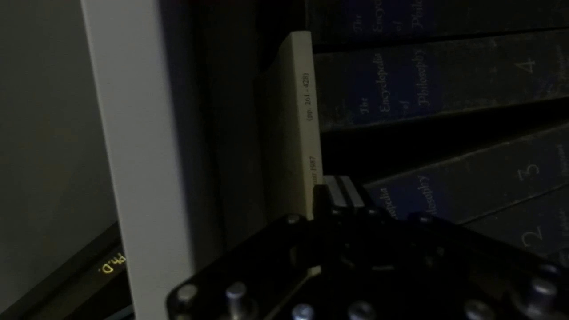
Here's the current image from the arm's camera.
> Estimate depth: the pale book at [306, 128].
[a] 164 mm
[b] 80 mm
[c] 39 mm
[a] 164 mm
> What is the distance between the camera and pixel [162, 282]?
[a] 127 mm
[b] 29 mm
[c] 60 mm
[a] 127 mm
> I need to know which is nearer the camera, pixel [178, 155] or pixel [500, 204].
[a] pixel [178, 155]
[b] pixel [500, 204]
[a] pixel [178, 155]
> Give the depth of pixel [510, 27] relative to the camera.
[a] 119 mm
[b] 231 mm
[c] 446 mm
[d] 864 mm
[b] 231 mm
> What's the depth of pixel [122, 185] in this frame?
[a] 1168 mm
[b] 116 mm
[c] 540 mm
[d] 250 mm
[b] 116 mm
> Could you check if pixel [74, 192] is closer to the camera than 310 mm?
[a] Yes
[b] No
[b] No
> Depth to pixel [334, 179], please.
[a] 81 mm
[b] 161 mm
[b] 161 mm
